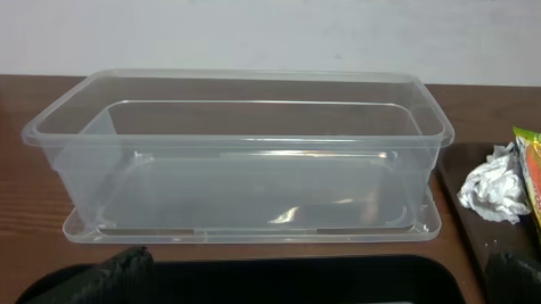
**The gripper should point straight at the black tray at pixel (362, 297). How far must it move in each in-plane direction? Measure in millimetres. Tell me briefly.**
Correction is 30mm right and 149mm down.

